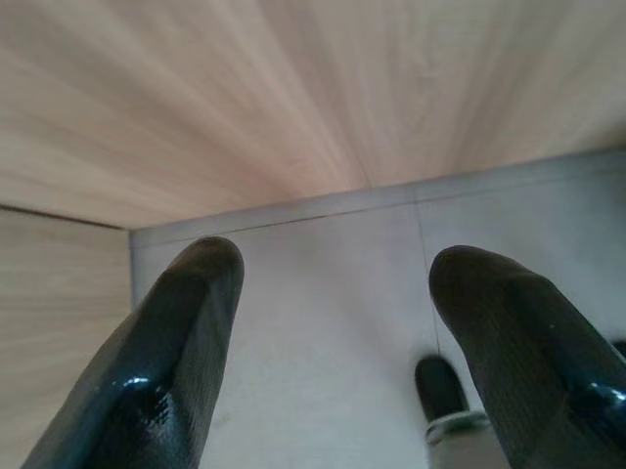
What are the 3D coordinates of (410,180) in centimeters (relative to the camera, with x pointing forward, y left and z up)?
(68.2, -16.4, 9.0)

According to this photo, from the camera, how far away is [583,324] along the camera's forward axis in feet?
0.207

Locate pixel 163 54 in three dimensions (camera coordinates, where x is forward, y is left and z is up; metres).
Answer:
(0.261, 0.100, 0.118)

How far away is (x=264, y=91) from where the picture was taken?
1.069 feet

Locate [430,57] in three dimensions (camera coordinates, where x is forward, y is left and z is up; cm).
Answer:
(31.2, -9.2, 13.9)

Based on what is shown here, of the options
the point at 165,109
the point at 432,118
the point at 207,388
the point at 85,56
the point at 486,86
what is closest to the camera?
the point at 207,388

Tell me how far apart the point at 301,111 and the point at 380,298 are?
408 millimetres

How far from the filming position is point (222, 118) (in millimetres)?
362

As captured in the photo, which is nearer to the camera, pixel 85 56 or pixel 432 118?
pixel 85 56

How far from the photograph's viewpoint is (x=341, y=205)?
2.372 feet

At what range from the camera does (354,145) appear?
0.489 metres

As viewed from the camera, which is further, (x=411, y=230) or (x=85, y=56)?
(x=411, y=230)

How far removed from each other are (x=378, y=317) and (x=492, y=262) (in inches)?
24.45

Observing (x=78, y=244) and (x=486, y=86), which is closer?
(x=486, y=86)

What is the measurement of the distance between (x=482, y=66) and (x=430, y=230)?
1.240 ft

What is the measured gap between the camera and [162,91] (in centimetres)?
30.2

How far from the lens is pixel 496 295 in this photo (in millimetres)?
73

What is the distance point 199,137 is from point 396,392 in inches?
20.34

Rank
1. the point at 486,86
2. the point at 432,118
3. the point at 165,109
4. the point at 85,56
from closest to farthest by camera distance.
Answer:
the point at 85,56 < the point at 165,109 < the point at 486,86 < the point at 432,118

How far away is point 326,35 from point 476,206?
489mm

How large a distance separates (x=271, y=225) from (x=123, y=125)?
1.365 ft

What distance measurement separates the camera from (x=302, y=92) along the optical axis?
0.335m

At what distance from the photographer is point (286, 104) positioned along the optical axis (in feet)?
1.157
